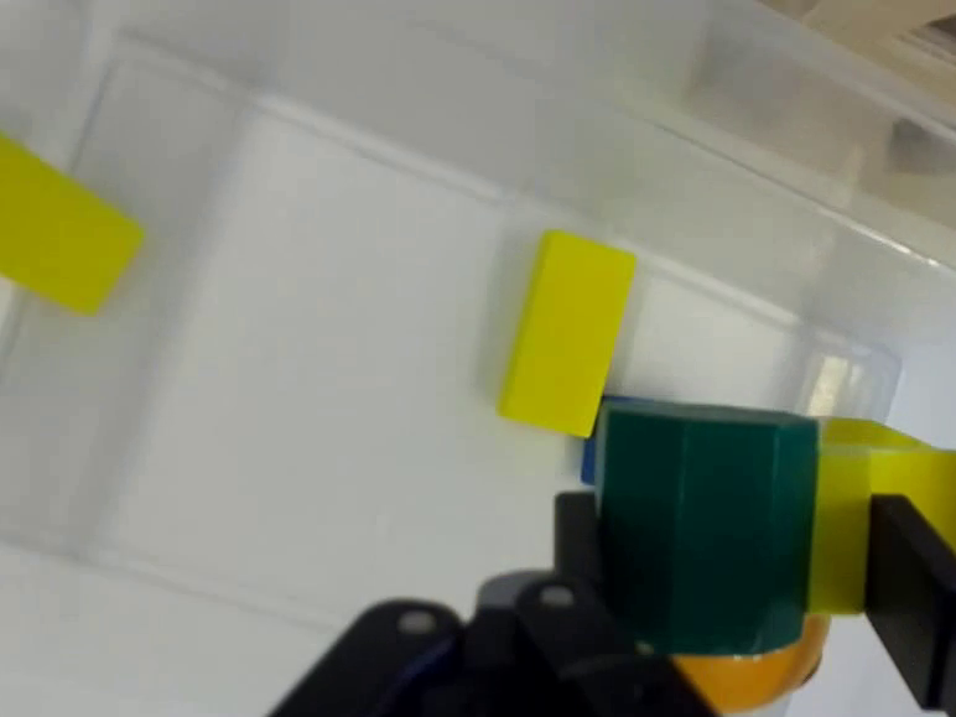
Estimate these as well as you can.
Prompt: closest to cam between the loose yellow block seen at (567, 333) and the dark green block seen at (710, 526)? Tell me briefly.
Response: The dark green block, by the look of it.

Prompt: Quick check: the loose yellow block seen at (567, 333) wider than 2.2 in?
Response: No

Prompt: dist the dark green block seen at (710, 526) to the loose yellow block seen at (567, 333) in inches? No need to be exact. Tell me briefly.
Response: About 6 in, straight-line.

